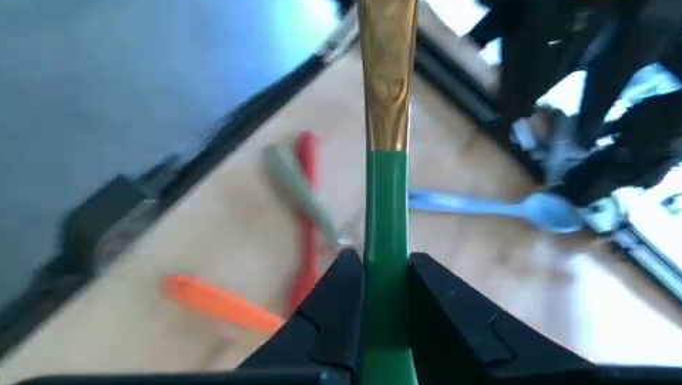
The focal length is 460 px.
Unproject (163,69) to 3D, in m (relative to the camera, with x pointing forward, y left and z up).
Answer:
(1.475, 0.567, 0.394)

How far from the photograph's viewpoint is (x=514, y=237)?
530 millimetres

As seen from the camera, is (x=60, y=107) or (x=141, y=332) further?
(x=60, y=107)

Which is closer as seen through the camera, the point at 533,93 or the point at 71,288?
the point at 533,93

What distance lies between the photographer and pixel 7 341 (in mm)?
250

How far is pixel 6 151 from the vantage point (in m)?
1.119

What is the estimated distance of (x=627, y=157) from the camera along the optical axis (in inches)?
21.74

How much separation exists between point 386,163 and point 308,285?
0.265 meters

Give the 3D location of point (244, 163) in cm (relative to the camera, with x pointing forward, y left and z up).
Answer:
(39.0, 8.1, 2.5)

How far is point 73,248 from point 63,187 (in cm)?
105.0

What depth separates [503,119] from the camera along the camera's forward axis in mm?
593

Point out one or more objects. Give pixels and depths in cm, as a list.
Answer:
- wooden handle (387,34): 10.8 cm

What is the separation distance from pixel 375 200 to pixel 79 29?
1.581 meters

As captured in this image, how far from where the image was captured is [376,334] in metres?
0.093

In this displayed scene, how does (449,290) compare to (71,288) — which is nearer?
(449,290)

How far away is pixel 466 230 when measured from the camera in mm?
495

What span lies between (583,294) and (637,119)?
0.210m

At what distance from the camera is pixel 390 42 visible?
0.108 meters
